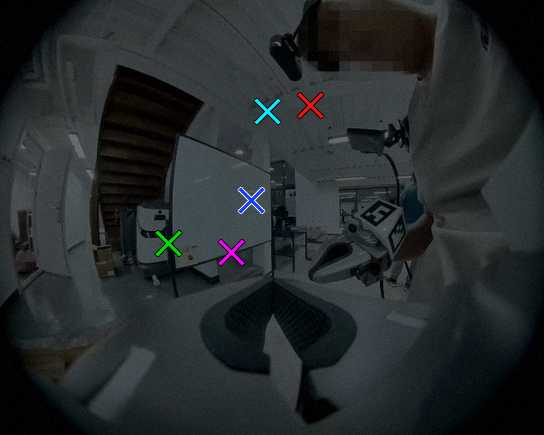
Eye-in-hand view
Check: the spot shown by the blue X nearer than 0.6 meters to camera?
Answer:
no
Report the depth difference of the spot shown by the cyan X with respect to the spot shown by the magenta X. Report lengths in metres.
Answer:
0.51
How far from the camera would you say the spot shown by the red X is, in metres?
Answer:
1.63
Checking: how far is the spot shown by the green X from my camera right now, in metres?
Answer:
0.63
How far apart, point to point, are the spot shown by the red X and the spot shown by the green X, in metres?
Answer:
2.51
